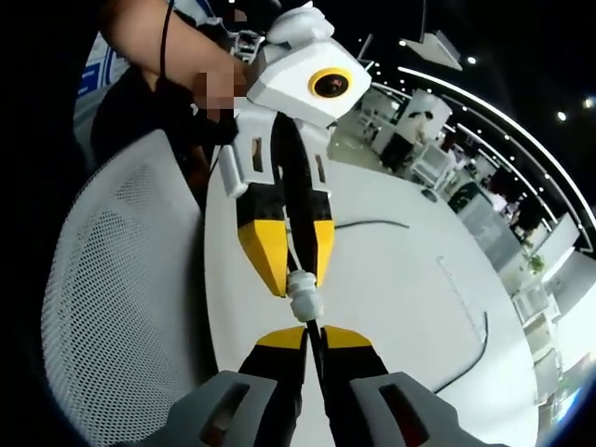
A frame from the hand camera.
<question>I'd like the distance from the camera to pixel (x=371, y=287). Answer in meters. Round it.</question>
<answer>Around 0.33 meters.</answer>
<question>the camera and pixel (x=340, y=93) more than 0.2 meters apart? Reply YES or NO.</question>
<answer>NO.</answer>
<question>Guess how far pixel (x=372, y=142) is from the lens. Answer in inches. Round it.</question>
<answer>Around 150 inches.</answer>
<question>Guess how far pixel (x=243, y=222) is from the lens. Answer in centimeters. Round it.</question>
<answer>Around 11 centimeters.</answer>
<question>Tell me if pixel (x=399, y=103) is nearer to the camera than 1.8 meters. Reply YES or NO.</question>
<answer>NO.</answer>
